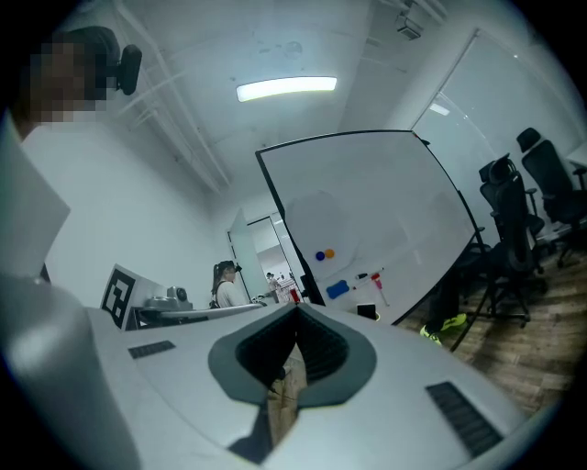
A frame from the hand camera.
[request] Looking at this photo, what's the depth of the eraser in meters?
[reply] 0.42 m
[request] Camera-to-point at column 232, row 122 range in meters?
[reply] 1.79 m
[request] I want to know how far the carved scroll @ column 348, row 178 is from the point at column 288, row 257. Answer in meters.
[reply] can't see any carved scroll
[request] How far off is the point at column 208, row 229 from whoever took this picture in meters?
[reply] 2.51 m
